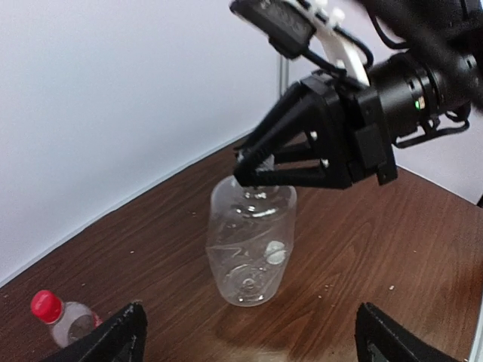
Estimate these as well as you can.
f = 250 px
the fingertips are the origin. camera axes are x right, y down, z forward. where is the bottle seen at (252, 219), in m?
[0.002, -0.031, 0.092]
